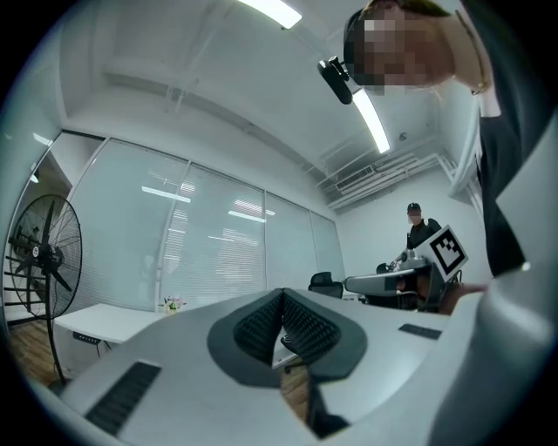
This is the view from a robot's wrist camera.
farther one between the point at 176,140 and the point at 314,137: the point at 314,137
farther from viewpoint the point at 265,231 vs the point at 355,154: the point at 355,154
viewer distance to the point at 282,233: 184 centimeters
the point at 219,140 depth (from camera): 158 centimeters
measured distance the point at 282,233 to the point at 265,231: 29 centimeters
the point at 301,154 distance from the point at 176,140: 205 centimeters
